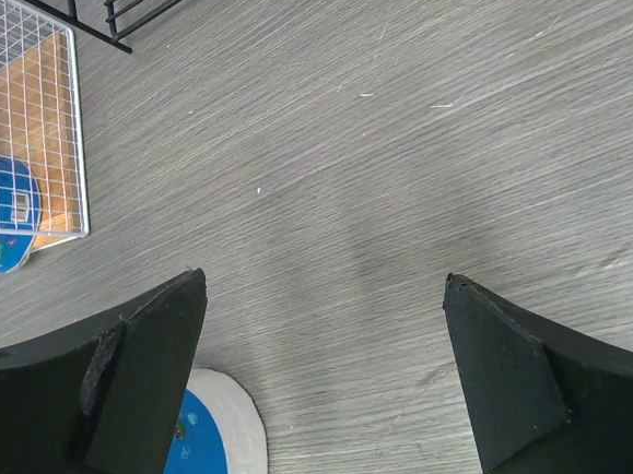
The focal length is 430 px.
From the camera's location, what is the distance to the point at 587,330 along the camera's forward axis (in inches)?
7.96

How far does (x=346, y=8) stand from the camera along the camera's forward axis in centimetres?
27.1

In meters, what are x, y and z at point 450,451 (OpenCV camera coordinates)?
(0.073, 0.116, 0.229)

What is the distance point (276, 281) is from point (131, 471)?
0.621 ft

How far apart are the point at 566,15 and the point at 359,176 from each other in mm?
137

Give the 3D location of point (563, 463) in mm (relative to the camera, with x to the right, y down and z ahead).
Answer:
(43, 39, 73)

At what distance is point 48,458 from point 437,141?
0.728 feet

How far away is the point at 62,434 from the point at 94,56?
0.402 meters

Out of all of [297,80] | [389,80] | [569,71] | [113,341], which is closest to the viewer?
[113,341]

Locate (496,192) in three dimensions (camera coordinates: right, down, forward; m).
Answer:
(0.096, -0.024, 0.224)

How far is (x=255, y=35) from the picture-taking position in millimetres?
303

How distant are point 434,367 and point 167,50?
308 mm

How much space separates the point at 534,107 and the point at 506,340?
0.551 feet

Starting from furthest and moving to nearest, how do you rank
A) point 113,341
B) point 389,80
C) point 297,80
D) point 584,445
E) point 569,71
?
point 297,80, point 389,80, point 569,71, point 113,341, point 584,445

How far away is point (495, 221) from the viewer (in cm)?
22.4

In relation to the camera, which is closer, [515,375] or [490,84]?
[515,375]

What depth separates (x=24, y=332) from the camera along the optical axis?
0.415 meters

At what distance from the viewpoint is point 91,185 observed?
0.380m

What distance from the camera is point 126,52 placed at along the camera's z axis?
1.204ft

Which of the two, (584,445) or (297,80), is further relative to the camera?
(297,80)

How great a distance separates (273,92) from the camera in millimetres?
294

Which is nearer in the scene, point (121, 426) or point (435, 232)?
point (121, 426)

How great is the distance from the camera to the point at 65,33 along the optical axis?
407mm
